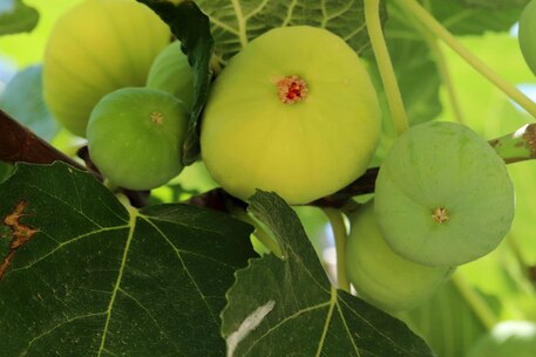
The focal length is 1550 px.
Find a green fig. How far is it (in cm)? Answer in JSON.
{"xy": [443, 196], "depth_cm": 38.9}
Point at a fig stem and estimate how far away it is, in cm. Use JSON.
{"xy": [467, 54], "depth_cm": 46.2}
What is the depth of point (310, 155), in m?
0.41
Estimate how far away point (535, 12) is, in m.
0.43
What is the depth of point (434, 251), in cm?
39.6
